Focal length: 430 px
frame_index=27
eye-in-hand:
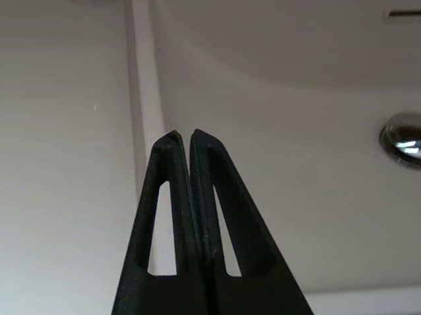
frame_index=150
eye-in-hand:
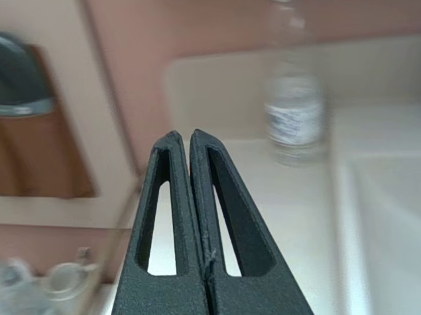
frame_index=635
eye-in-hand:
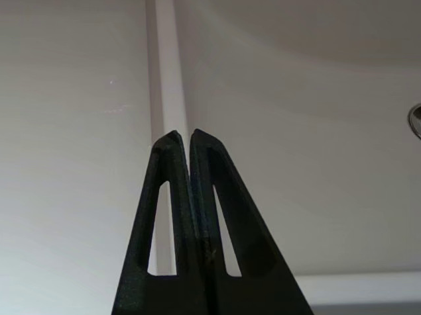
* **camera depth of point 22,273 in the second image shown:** 66.7 centimeters.
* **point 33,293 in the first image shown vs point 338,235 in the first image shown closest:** Point 33,293 in the first image shown.
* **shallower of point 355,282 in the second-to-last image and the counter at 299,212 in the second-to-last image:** Point 355,282 in the second-to-last image.
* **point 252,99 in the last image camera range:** 44.3 centimeters.
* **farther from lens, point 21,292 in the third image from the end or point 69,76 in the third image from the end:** Point 69,76 in the third image from the end.
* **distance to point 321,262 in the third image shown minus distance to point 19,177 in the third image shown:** 8.1 centimeters.
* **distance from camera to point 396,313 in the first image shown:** 26.2 centimeters.
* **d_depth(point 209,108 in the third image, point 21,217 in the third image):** 12.8 centimeters.
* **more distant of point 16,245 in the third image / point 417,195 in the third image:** Point 417,195 in the third image.
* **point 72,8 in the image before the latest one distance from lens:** 53.0 centimeters.
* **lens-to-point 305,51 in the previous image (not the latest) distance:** 50.4 centimeters.
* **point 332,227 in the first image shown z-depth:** 42.1 centimeters.
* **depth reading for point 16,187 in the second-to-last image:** 70.4 centimeters.
